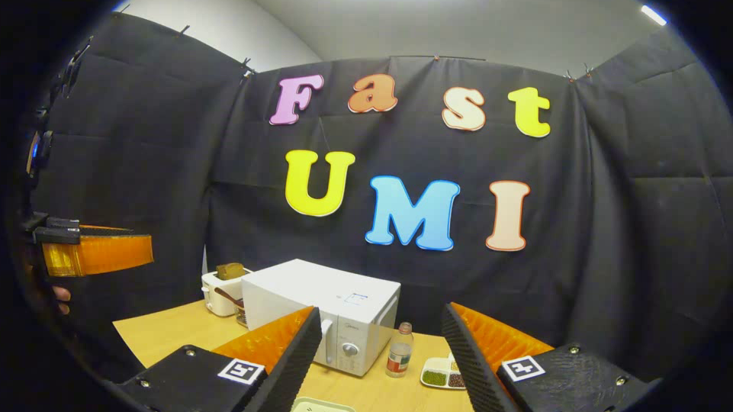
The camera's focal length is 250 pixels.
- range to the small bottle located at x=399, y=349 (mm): 498
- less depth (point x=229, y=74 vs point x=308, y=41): point x=229, y=74
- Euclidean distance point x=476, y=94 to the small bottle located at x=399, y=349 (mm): 1081
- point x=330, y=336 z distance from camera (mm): 513
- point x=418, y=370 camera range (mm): 533
